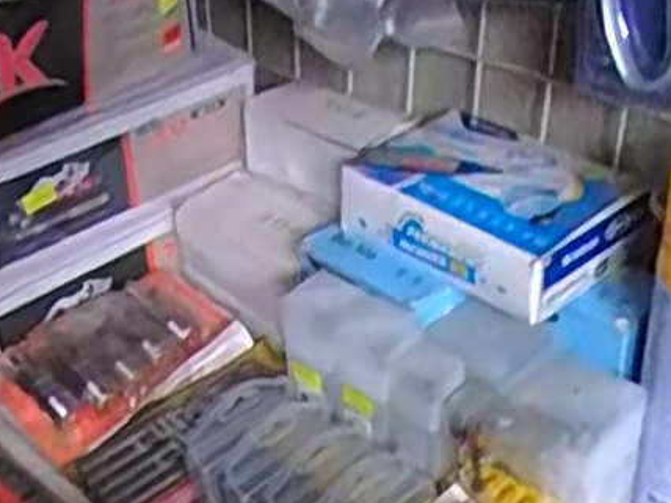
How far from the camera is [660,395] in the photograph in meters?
0.543

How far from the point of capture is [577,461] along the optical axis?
522 mm

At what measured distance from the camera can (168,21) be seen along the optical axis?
69.4 centimetres

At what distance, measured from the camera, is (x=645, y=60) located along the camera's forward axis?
508 mm

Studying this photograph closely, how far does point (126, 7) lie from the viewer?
66.2cm

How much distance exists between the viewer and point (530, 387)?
1.838 feet

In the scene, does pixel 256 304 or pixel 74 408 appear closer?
pixel 74 408

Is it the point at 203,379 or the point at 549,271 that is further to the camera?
the point at 203,379

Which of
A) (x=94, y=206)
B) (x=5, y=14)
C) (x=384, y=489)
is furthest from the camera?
(x=94, y=206)

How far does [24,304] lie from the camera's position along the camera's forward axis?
2.135ft

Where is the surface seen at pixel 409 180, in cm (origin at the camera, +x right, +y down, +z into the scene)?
(4.1, -3.9, 60.9)

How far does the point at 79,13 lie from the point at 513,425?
0.342m

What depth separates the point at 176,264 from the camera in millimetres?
725

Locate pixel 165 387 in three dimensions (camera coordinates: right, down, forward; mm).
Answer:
(-99, 80, 628)

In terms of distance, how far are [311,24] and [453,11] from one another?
0.267 feet

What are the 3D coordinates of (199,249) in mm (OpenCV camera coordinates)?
(-90, -1, 721)

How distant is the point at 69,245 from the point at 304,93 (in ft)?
0.586

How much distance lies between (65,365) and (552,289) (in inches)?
10.84

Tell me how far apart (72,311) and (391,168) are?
0.216 m

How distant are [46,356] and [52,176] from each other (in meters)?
0.107

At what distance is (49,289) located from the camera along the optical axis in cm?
66.2

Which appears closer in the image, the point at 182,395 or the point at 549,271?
the point at 549,271

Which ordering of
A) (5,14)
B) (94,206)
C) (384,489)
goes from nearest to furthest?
(384,489)
(5,14)
(94,206)
